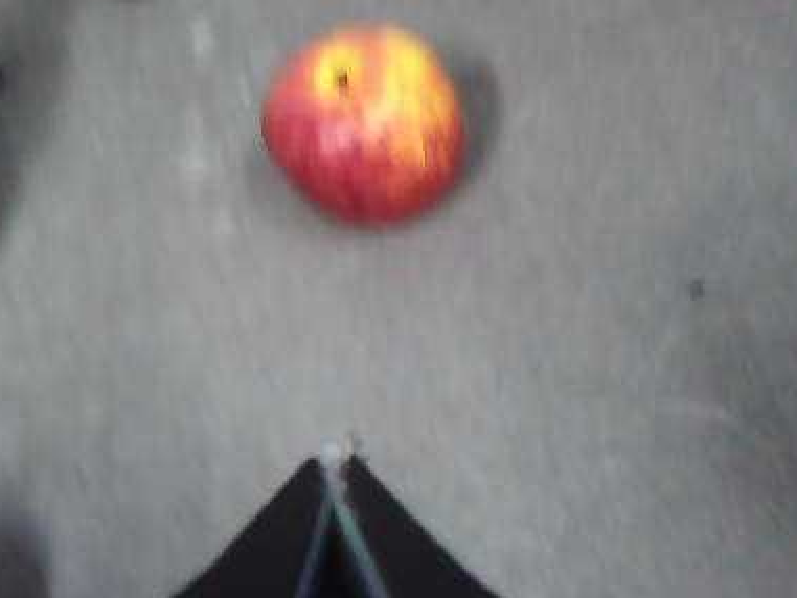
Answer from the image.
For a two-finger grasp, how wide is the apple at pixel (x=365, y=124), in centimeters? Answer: About 7.4 centimeters.
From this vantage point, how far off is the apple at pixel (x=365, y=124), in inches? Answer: About 13.8 inches.
